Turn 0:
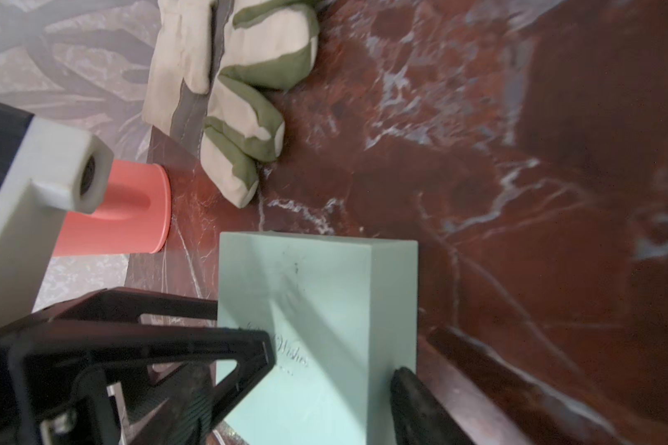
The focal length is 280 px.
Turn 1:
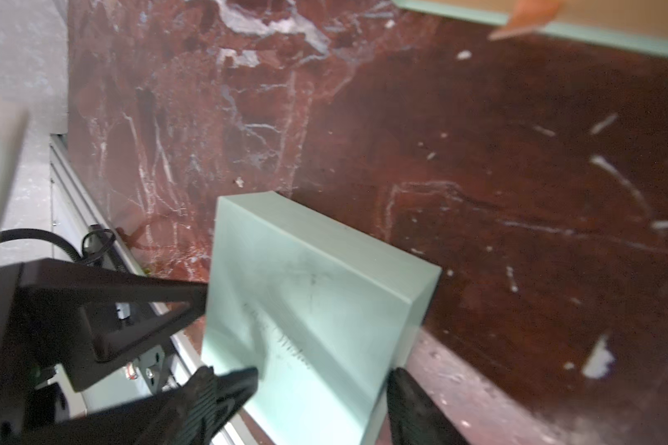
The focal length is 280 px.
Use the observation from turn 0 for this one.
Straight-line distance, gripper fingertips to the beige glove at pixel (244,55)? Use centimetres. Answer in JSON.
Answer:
{"answer_cm": 17.4}
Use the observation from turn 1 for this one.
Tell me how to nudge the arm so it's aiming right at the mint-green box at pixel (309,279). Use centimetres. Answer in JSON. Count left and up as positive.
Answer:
{"left_cm": -0.4, "up_cm": 2.5}
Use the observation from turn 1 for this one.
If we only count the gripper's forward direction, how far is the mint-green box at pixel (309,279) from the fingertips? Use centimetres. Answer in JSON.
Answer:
{"answer_cm": 1.8}
